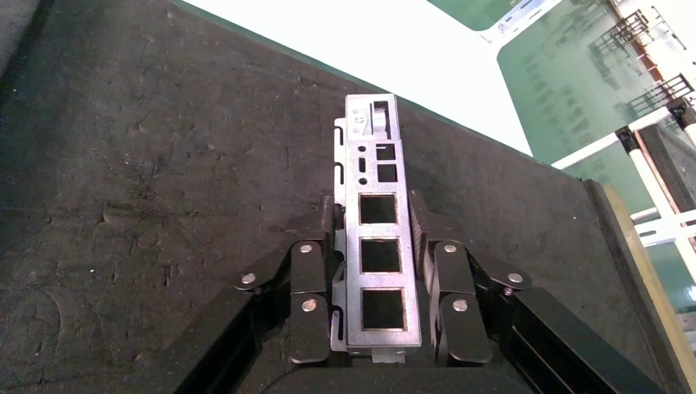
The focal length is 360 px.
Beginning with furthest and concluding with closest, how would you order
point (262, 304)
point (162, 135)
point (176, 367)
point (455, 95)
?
point (455, 95)
point (162, 135)
point (262, 304)
point (176, 367)

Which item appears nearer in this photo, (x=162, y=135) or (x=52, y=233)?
(x=52, y=233)

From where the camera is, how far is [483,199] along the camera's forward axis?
0.871ft

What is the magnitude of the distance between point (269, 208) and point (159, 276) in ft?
0.179

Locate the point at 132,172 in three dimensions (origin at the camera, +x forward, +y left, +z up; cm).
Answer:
(14.1, 8.6, 1.1)

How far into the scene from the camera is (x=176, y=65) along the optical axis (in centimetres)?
16.9

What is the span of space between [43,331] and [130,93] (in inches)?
3.80

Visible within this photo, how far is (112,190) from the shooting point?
0.441 feet

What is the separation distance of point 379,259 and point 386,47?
17.50 inches

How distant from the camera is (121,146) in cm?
14.3

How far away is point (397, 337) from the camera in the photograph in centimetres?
13.2

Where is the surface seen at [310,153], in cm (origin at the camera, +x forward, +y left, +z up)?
(19.3, 2.1, 2.6)

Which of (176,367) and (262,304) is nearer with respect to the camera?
(176,367)

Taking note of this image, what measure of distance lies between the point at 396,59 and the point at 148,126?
0.436 meters

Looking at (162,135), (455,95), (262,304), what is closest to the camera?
(262,304)

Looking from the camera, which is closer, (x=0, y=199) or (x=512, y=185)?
(x=0, y=199)

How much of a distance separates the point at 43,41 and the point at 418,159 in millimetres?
200

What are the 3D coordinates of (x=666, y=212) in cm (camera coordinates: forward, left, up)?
(80.6, -72.3, -2.5)

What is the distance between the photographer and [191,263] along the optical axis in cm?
14.0

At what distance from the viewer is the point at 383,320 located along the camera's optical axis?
13.7cm

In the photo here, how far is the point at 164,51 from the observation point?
0.168 metres

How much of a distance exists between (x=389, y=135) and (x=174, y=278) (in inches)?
4.52

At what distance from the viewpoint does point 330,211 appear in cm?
14.8
